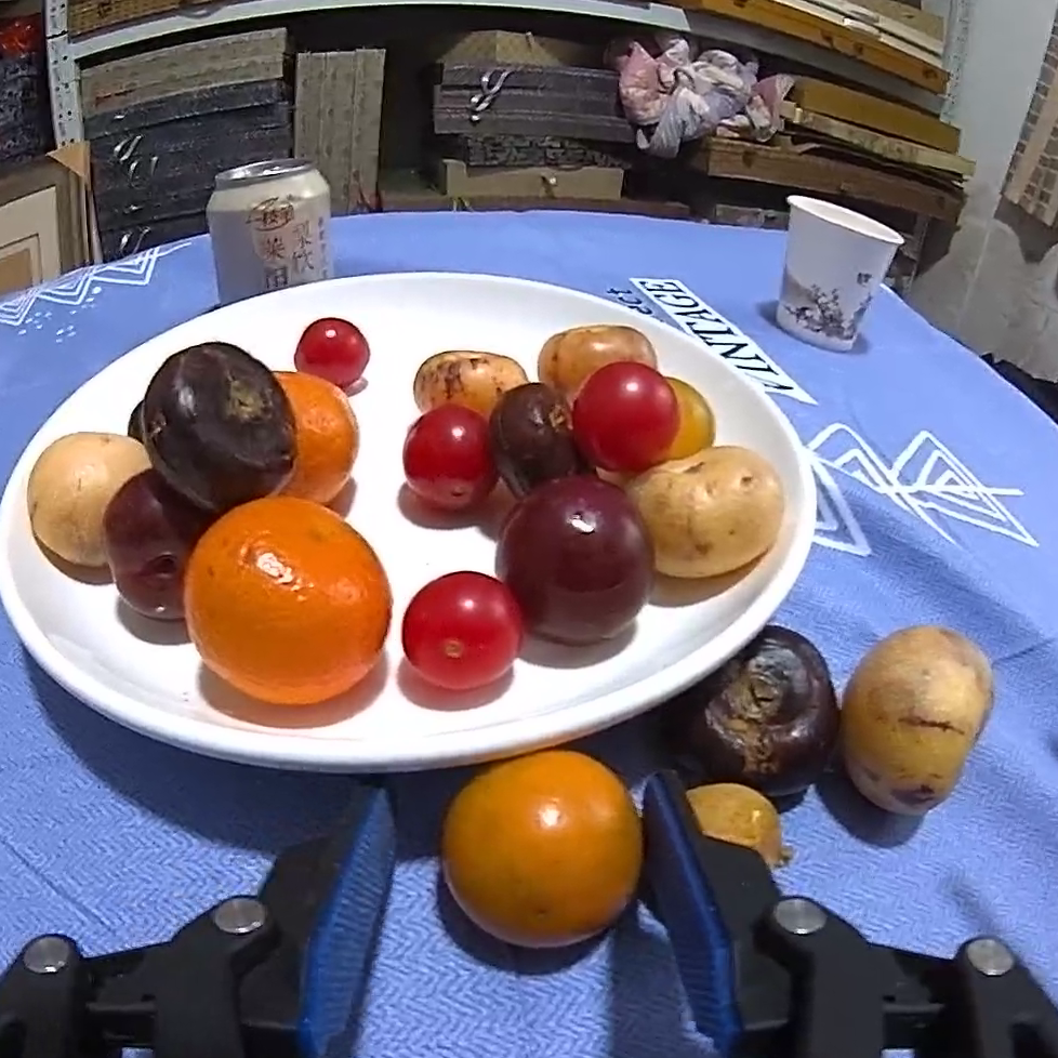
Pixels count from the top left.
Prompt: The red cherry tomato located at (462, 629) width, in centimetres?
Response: 2.6 centimetres

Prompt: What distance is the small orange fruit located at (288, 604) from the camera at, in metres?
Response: 0.124 metres

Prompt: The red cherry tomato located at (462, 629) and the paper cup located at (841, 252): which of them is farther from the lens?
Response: the paper cup

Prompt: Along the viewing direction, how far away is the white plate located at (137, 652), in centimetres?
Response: 15.2 centimetres

